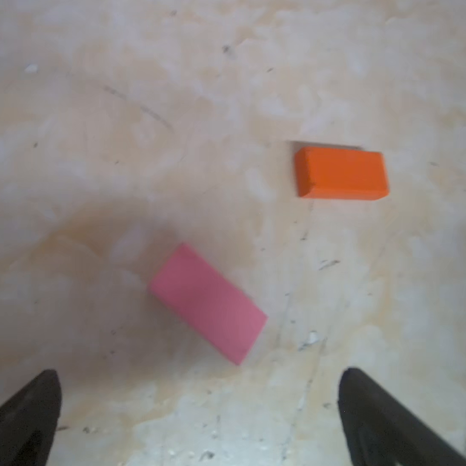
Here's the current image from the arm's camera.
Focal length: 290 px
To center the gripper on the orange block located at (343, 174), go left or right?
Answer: right
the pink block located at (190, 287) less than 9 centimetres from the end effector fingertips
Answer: yes
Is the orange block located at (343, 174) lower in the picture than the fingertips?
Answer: no
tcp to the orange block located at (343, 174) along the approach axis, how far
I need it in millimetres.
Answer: 116
